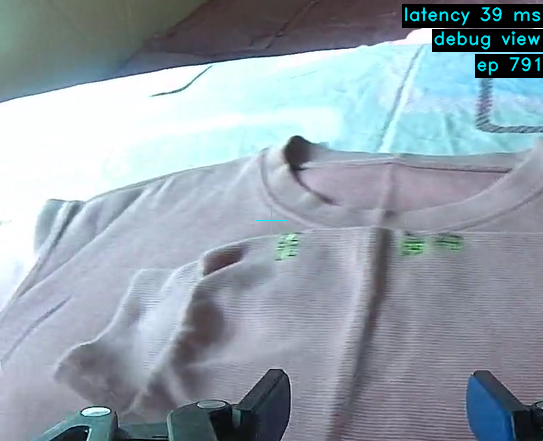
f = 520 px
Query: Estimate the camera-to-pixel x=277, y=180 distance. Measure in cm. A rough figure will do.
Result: Roughly 34 cm.
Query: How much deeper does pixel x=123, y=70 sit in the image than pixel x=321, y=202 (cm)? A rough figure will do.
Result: Roughly 121 cm.
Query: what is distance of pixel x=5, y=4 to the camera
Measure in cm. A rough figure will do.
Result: Roughly 118 cm.
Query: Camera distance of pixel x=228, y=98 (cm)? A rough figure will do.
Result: Roughly 49 cm.
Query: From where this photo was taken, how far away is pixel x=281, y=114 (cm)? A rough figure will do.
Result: Roughly 42 cm.
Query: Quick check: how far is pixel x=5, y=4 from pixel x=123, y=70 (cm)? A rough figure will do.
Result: Roughly 45 cm.
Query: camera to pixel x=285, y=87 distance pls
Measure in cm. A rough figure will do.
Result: Roughly 46 cm.
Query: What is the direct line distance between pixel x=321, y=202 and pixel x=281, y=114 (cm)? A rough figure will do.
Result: Roughly 14 cm.
